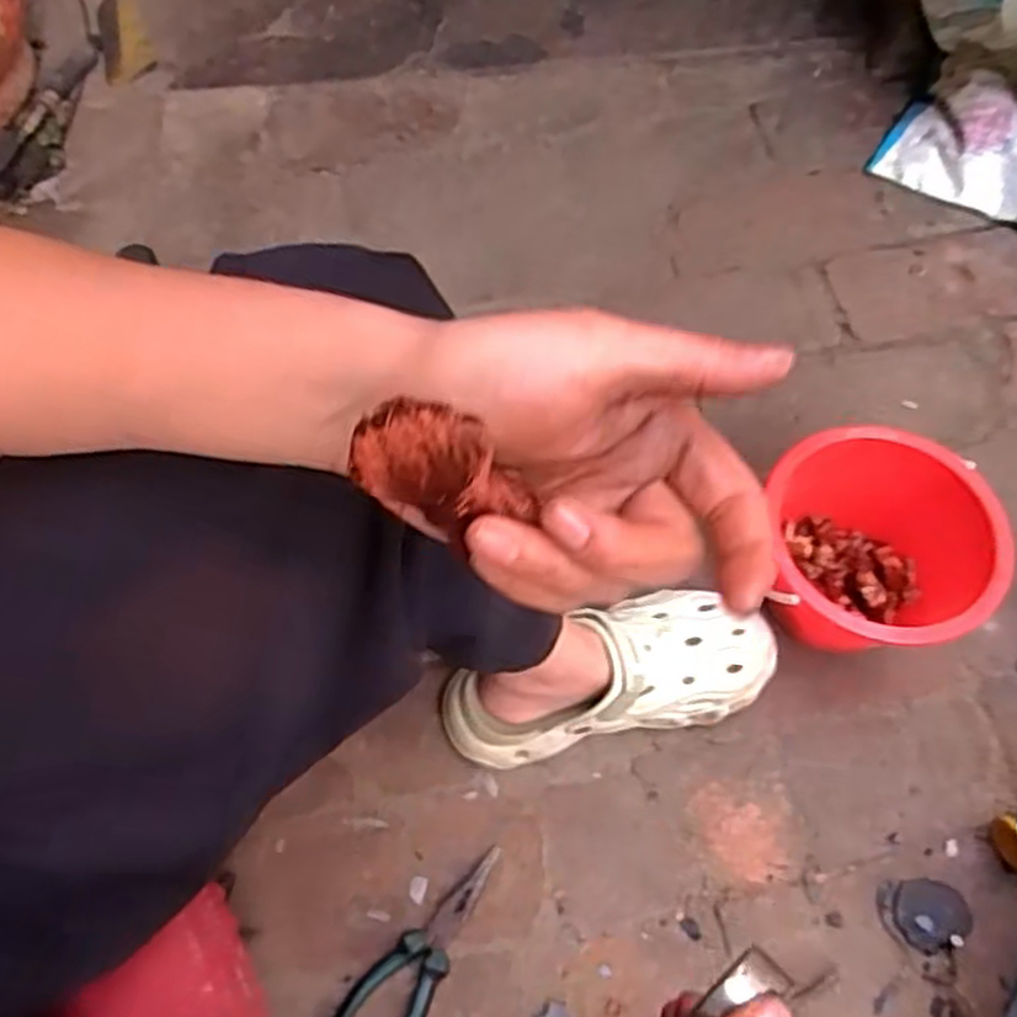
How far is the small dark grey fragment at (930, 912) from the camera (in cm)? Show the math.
Opposite edges: (889, 917), (972, 917)
Real span ≈ 6.2 cm
Span in pixels = 972 − 889 = 83 px
Focal length ≈ 900 px
Depth = focal length × real span / span in pixels = 900 × 6.2 / 83 = 67.2 cm
